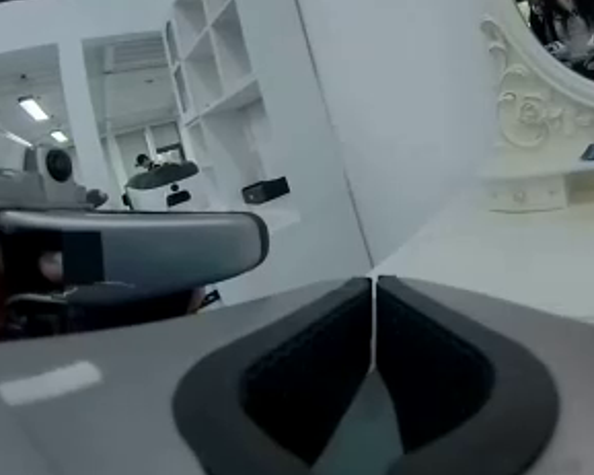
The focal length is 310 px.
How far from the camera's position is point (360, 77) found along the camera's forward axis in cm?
89.6

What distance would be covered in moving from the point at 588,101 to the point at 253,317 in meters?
0.675

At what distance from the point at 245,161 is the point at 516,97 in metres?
1.396

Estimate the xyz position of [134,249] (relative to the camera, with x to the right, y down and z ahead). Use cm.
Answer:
(-5.9, 0.7, 11.6)

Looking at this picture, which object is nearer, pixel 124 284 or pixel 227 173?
pixel 124 284

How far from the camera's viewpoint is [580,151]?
42.7 centimetres

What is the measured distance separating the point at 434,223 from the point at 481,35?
46.7cm

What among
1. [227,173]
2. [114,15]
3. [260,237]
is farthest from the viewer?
[114,15]

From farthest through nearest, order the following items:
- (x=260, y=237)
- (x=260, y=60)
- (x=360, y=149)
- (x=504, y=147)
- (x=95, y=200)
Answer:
(x=95, y=200)
(x=360, y=149)
(x=260, y=60)
(x=504, y=147)
(x=260, y=237)

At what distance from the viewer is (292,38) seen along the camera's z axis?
97.6 cm

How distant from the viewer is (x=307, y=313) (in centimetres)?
9.8

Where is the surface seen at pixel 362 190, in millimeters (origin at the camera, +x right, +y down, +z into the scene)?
(243, -170, 1150)

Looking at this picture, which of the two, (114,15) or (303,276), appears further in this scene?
(114,15)

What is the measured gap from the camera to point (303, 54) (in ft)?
3.314

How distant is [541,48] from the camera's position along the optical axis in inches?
15.81

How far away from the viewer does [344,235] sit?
1.226 meters

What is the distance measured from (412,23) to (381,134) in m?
0.378

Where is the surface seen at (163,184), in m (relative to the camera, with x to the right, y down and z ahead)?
(-0.927, -0.323, 2.152)

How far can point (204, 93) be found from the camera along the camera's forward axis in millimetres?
1471

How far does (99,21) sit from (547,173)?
3.399 m

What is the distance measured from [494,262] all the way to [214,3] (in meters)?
1.309

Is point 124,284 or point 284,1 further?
point 284,1

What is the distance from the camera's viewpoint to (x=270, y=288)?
1.102 m
